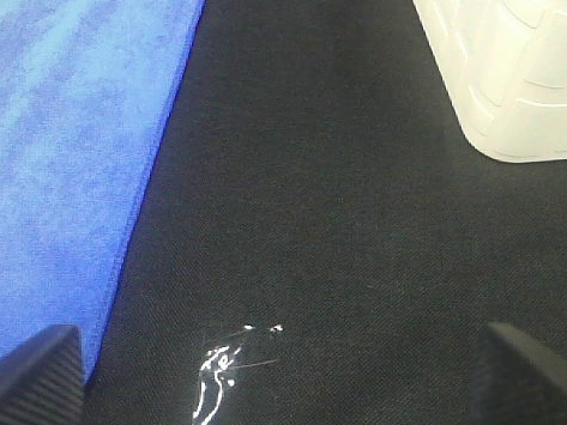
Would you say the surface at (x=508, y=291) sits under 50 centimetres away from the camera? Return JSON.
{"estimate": true}
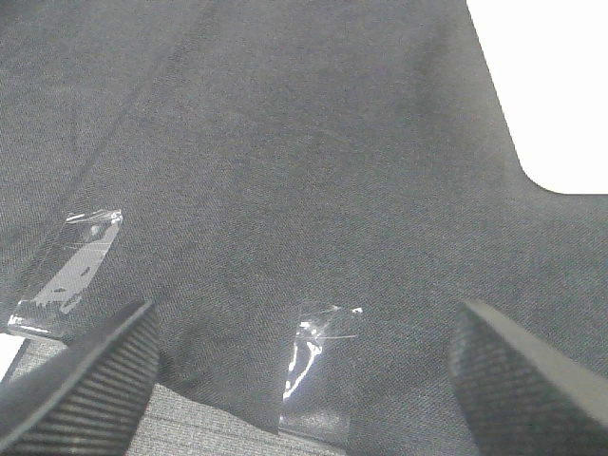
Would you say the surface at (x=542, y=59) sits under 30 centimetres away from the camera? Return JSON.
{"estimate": false}
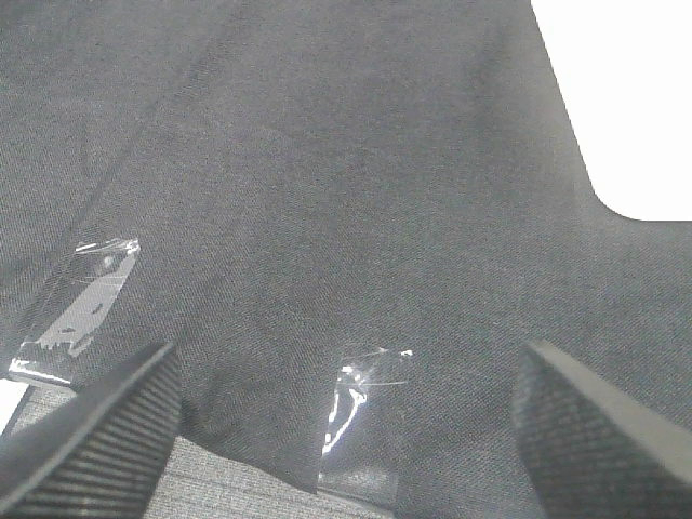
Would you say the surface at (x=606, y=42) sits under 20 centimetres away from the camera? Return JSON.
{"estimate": false}
